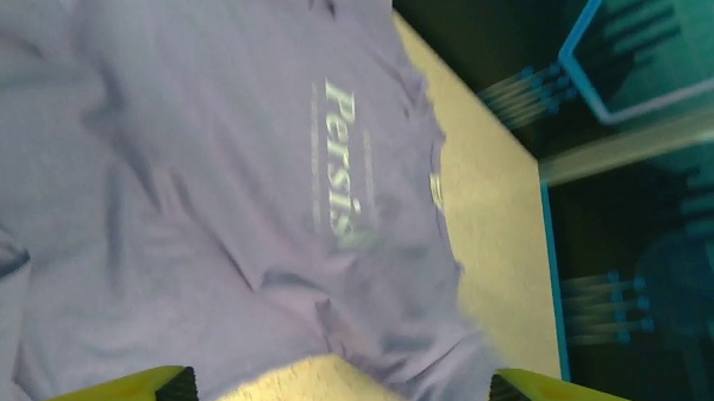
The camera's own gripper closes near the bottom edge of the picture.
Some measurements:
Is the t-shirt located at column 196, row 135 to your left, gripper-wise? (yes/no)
yes
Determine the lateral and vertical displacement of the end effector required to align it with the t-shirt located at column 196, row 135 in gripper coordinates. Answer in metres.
left 0.115 metres / down 0.034 metres
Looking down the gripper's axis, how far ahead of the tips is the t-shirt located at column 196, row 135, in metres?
0.290 metres
